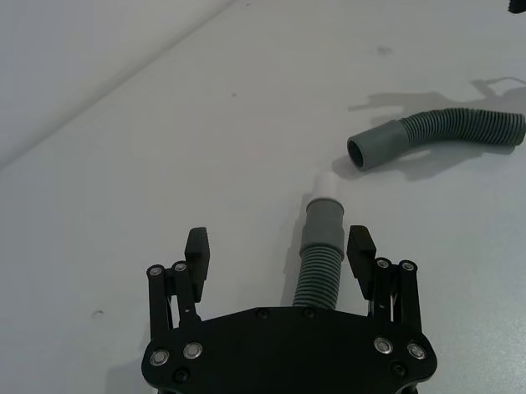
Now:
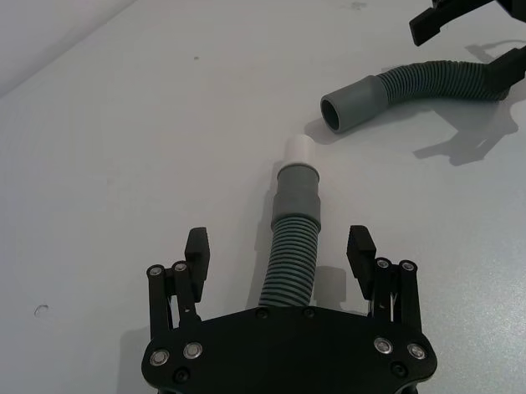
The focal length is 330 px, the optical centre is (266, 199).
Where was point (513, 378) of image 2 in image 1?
out of view
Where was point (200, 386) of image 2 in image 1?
on the gripper
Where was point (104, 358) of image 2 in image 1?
hidden
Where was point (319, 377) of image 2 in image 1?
on the gripper
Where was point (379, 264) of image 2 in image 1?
on the gripper
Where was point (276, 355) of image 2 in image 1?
on the gripper
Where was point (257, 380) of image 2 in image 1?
on the gripper
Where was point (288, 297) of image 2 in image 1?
hidden
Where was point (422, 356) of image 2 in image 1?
on the gripper
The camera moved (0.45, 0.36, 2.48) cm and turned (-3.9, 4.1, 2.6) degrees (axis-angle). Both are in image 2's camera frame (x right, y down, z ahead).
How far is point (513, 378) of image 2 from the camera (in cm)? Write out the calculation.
Same point in image 1: out of view, so can't triangulate
Depth by eye ≈ 13.5 cm
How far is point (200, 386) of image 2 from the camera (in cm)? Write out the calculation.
Same point in image 1: it moves with the camera, so can't triangulate
Depth by eye ≈ 8.7 cm
